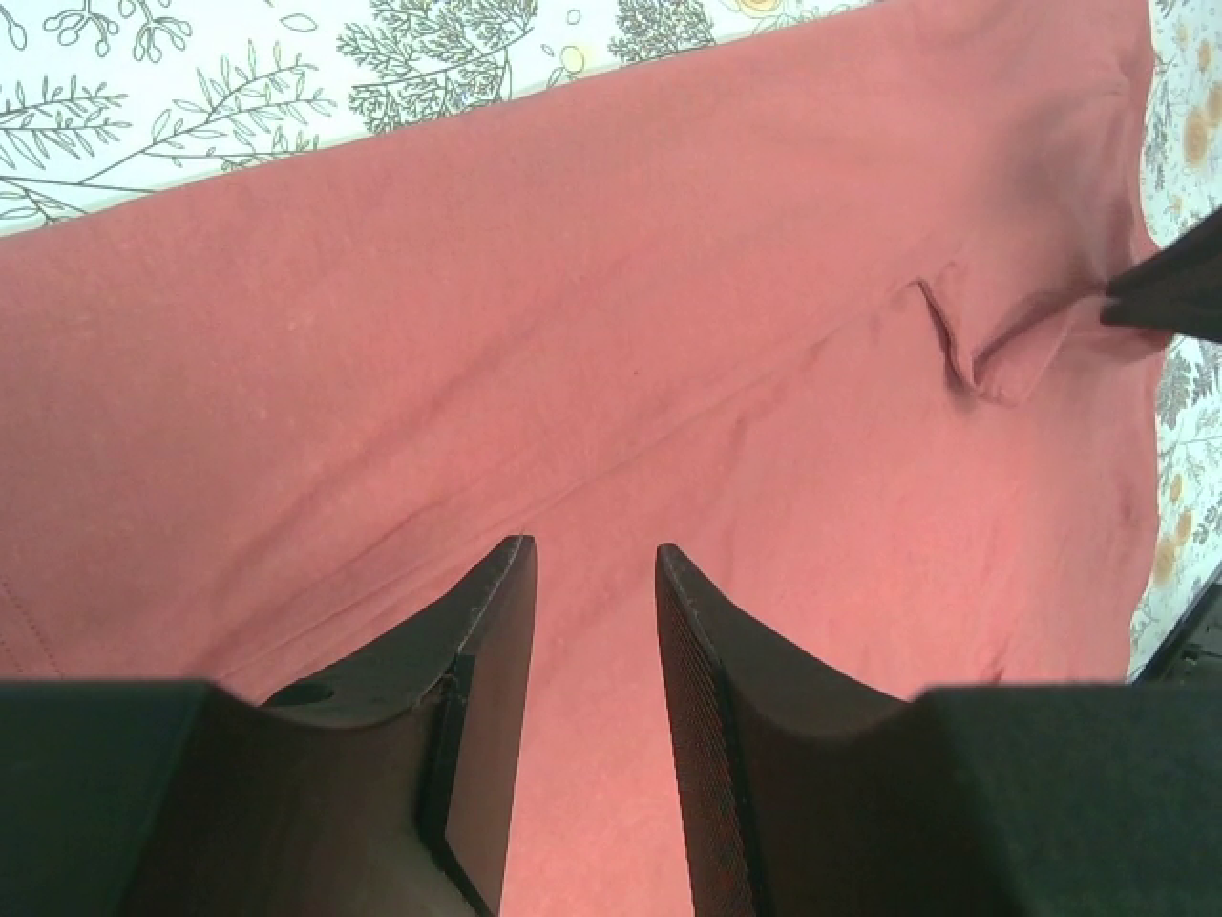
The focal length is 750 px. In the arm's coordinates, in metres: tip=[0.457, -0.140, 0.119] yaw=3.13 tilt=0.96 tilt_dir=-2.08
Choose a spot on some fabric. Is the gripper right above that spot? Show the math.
Fabric: at (405, 362)
Where the gripper would land: (410, 503)
Offset right in the picture ≈ -0.002 m
Offset up in the picture ≈ 0.044 m
Picture right, in the arm's axes = (cos(yaw), sin(yaw)) = (cos(3.13), sin(3.13)) = (-1.000, 0.012)
Picture up, in the arm's axes = (-sin(yaw), cos(yaw)) = (-0.012, -1.000)
Move = offset right × picture right + offset up × picture up = -0.002 × (-1.000, 0.012) + 0.044 × (-0.012, -1.000) = (0.001, -0.044) m
New position = tip + move = (0.457, -0.140) + (0.001, -0.044) = (0.458, -0.184) m
Distance to move = √(0.001² + (-0.044)²) = 0.044 m
Lined up (within 0.02 m)? 0.044 ≥ 0.02, so no
